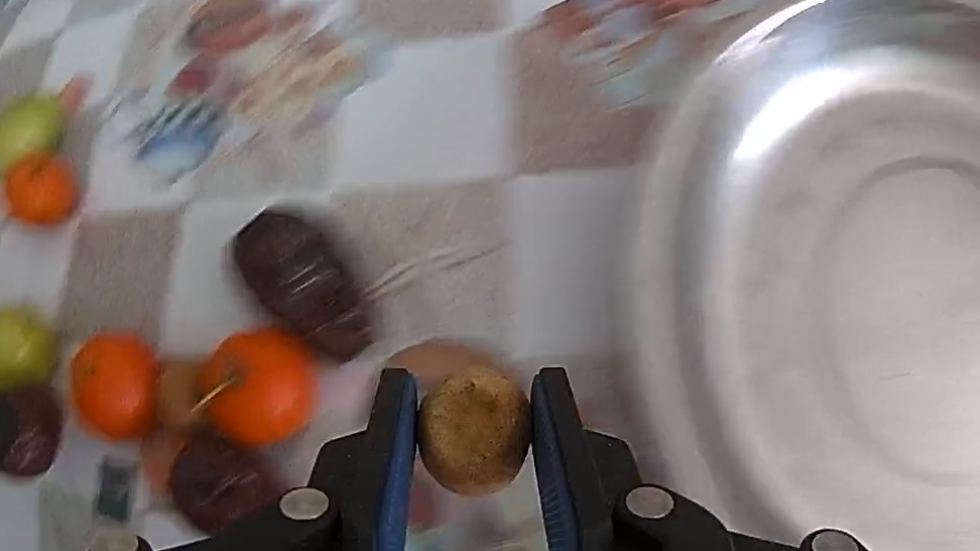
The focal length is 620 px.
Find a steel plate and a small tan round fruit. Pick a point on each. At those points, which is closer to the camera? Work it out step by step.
Steel plate: at (913, 311), depth ~ 15.8 cm
Small tan round fruit: at (477, 416), depth ~ 10.7 cm
Depths: 10.7 < 15.8
Answer: small tan round fruit
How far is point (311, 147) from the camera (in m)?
0.226
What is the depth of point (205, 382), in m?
0.172
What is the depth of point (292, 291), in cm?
17.7
